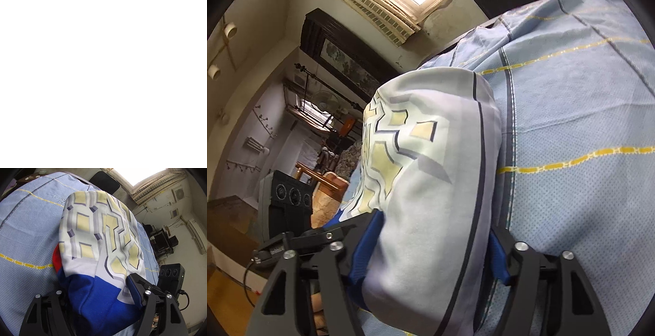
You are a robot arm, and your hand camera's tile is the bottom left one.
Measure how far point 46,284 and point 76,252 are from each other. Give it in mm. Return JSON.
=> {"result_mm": 59}
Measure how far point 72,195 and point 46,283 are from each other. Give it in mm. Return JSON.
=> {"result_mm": 124}
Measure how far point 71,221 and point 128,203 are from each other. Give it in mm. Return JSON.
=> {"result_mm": 1411}
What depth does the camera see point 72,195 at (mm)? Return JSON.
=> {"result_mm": 82}
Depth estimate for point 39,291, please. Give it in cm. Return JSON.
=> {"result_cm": 6.7}
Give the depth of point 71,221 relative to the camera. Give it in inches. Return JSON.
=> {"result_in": 3.1}
